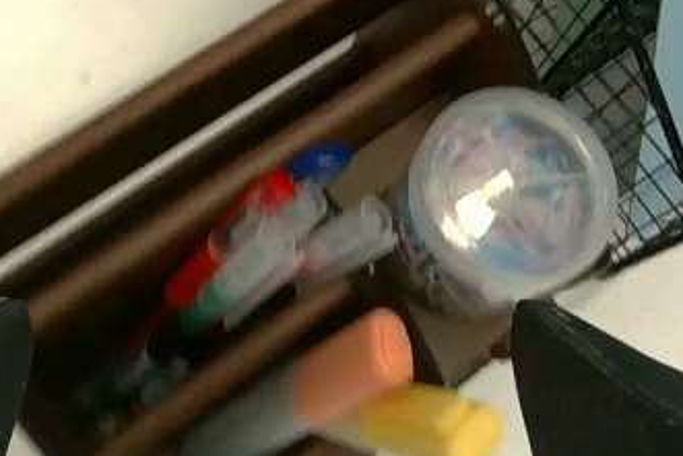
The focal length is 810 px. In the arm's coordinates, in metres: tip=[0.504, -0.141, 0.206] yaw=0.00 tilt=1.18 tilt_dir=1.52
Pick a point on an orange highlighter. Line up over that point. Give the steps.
Orange highlighter: at (345, 368)
Spot straight below the gripper: (244, 375)
Error right in the picture ≈ 0.029 m
Error up in the picture ≈ 0.002 m
Picture right, in the arm's axes = (cos(yaw), sin(yaw)) = (cos(0.00), sin(0.00)) = (1.000, 0.000)
Picture up, in the arm's axes = (-sin(yaw), cos(yaw)) = (0.000, 1.000)
Move = error right * picture right + error up * picture up = 0.029 * (1.000, 0.000) + 0.002 * (0.000, 1.000) = (0.029, 0.002) m
New position = tip + move = (0.504, -0.141) + (0.029, 0.002) = (0.533, -0.139) m
Distance to move = sqrt(0.029^2 + 0.002^2) = 0.029 m
Lined up before moving (within 0.02 m)? 0.029 >= 0.02, so no
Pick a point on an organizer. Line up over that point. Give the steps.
Organizer: at (192, 93)
Spot straight below the gripper: (244, 375)
Error right in the picture ≈ -0.018 m
Error up in the picture ≈ 0.078 m
Picture right, in the arm's axes = (cos(yaw), sin(yaw)) = (cos(0.00), sin(0.00)) = (1.000, 0.000)
Picture up, in the arm's axes = (-sin(yaw), cos(yaw)) = (0.000, 1.000)
Move = error right * picture right + error up * picture up = -0.018 * (1.000, 0.000) + 0.078 * (0.000, 1.000) = (-0.018, 0.078) m
New position = tip + move = (0.504, -0.141) + (-0.018, 0.078) = (0.486, -0.063) m
Distance to move = sqrt((-0.018)^2 + 0.078^2) = 0.080 m
Lined up before moving (within 0.02 m)? 0.080 >= 0.02, so no
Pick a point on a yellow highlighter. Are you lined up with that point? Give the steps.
Yellow highlighter: at (436, 430)
Spot straight below the gripper: (244, 375)
Error right in the picture ≈ 0.052 m
Error up in the picture ≈ -0.016 m
Picture right, in the arm's axes = (cos(yaw), sin(yaw)) = (cos(0.00), sin(0.00)) = (1.000, 0.000)
Picture up, in the arm's axes = (-sin(yaw), cos(yaw)) = (0.000, 1.000)
Move = error right * picture right + error up * picture up = 0.052 * (1.000, 0.000) + (-0.016) * (0.000, 1.000) = (0.052, -0.016) m
New position = tip + move = (0.504, -0.141) + (0.052, -0.016) = (0.556, -0.157) m
Distance to move = sqrt(0.052^2 + (-0.016)^2) = 0.054 m
Lined up (within 0.02 m)? 0.054 >= 0.02, so no
